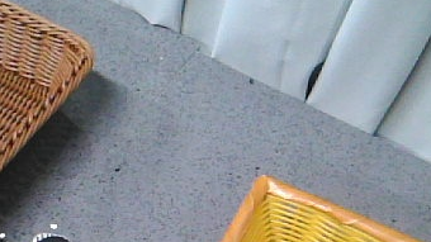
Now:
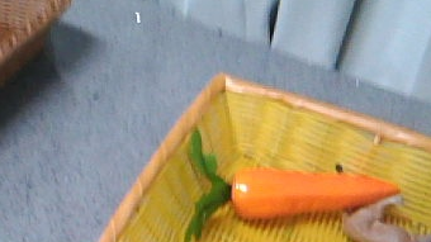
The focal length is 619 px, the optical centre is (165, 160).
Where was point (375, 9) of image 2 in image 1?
[429, 85]
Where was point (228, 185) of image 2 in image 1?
out of view
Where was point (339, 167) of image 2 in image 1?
out of view
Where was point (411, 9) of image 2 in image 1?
out of view
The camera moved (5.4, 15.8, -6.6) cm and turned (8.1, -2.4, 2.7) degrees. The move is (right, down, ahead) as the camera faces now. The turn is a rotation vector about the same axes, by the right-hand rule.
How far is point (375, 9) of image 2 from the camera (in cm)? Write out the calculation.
Match in image 1: (429, 85)
Lens distortion: small
Without the rotation = (429, 85) rotated by (-8.1, 2.4, -2.7) degrees = (456, 159)
Shift in y = 159 - 9 = 150 px
Pixels from centre = 159 - 160 = -1 px
Depth = (focal length × move down - pixels from centre × move ahead) / shift = (619 × 15.8 - (-1) × (-6.6)) / 150 = (9780.2 - 6.6) / 150 = 9773.6 / 150 = 65.2 cm
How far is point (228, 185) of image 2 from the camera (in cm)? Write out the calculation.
Match in image 1: out of view, so can't triangulate
Depth ≈ 50.4 cm
